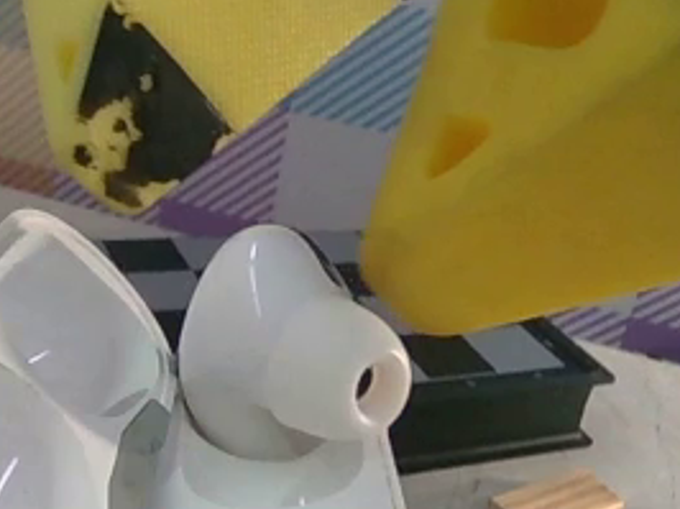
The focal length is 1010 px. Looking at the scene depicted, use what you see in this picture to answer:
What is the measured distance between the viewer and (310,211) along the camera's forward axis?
736 mm

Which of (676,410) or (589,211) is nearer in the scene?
(589,211)

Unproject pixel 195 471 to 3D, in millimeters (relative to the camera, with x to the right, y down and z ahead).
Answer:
(-12, 17, 79)

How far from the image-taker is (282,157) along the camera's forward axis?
0.726 meters

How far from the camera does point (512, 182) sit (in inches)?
3.14

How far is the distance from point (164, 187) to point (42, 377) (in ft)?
0.184

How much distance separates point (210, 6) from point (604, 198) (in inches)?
2.58

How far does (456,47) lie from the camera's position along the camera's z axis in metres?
0.085

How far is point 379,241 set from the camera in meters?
0.086

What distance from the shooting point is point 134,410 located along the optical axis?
8.4 centimetres

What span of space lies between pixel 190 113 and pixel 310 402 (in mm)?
59

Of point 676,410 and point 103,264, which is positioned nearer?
point 103,264

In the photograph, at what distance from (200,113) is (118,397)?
5.7 centimetres

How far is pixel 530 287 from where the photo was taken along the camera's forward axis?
0.090 m

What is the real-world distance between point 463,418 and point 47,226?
411mm

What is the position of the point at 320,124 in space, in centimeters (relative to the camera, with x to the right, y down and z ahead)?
(-1.4, -9.1, 71.1)

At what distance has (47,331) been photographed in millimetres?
83

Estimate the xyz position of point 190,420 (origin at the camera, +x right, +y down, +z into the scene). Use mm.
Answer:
(-13, 14, 86)

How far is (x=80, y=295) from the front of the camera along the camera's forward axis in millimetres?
89

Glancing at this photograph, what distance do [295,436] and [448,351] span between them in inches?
16.82
